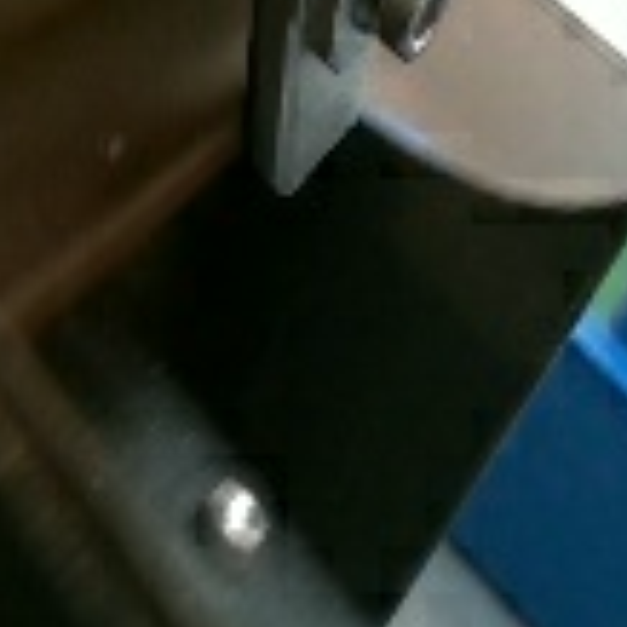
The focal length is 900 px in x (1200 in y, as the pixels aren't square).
The image puts the surface at [388, 169] at a depth of 0.152 m.
The depth of the surface at [129, 497] is 0.129 m.
Looking through the camera, the surface at [445, 434] is about 0.151 m away.
Of the surface at [89, 440] and the surface at [307, 532], the one nearer the lens is the surface at [89, 440].
Of the surface at [405, 146] and the surface at [526, 8], the camera is closer to the surface at [405, 146].
